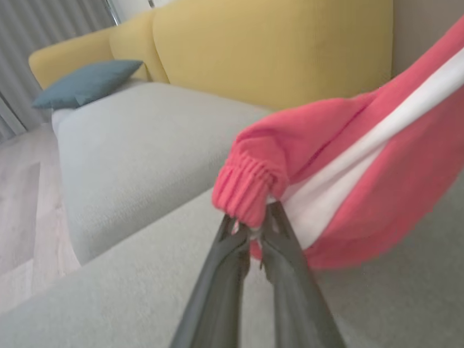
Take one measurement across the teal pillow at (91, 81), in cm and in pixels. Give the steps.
True size ≈ 64.7 cm
Edge pixels: (32, 106), (141, 62)
Apparent size = √((141 − 32)² + (106 − 62)²) = 118 px
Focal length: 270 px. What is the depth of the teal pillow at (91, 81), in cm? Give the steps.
Depth = focal length × true size ÷ apparent size = 270 × 64.7 ÷ 118 = 148.0 cm
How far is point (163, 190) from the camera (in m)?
0.55
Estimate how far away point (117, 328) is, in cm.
25.5
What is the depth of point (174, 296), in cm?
26.9
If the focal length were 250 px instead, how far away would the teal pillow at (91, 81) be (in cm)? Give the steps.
Depth = focal length × true size ÷ apparent size = 250 × 64.7 ÷ 118 = 137.1 cm
